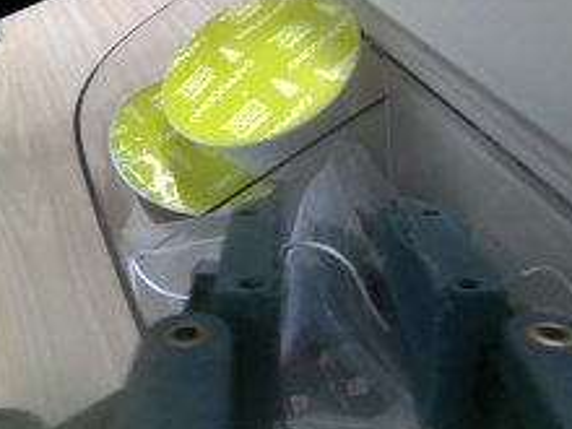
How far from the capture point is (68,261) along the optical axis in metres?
0.27

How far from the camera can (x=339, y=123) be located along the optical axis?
135 mm

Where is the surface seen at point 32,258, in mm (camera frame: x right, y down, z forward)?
(-122, 21, 271)

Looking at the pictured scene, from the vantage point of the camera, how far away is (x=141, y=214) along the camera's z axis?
15.2 centimetres

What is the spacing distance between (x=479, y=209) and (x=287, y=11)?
0.253 feet

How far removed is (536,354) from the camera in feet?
0.21

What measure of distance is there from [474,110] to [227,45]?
7.0 centimetres

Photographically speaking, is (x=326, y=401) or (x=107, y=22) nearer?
(x=326, y=401)

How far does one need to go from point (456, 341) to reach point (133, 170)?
10.9 cm

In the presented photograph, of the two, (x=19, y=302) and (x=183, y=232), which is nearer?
(x=183, y=232)

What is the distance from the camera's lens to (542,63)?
89mm

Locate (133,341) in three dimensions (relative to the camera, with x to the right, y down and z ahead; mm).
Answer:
(-62, 52, 232)

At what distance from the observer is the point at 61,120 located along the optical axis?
33.9 centimetres

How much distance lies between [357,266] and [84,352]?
17.5 centimetres

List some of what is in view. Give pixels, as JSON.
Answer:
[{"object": "clear bin", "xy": [113, 133]}]

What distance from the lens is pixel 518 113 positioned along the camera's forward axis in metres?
0.10

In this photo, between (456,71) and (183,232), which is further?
(183,232)

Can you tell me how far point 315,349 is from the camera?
0.286ft
